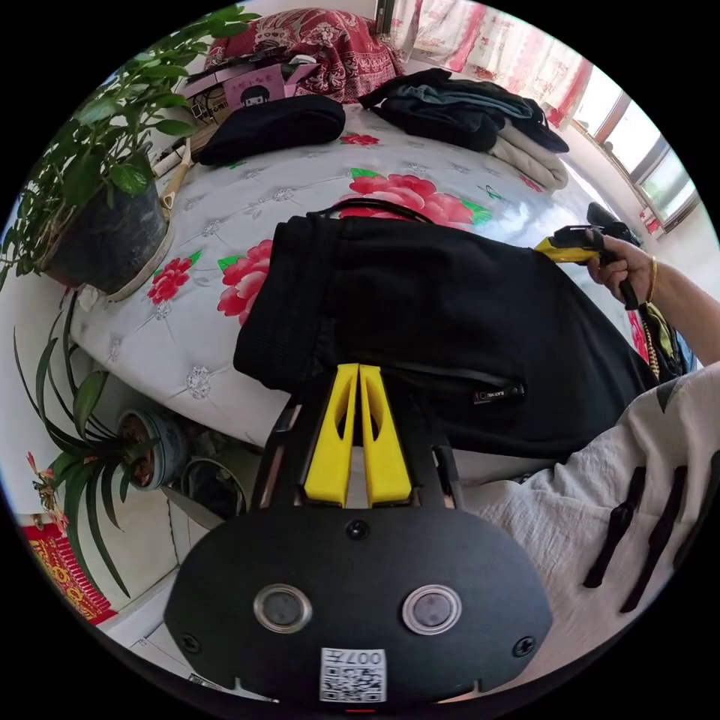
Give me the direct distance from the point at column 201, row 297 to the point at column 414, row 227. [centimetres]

It comes to 21.2 centimetres.

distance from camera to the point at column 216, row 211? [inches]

I'd estimate 7.9 inches.

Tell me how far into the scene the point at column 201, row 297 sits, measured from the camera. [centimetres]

Approximately 17.1 centimetres.

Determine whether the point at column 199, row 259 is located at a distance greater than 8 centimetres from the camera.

yes

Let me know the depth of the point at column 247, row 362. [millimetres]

Estimated at 118 millimetres.

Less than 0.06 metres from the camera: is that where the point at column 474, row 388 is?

no

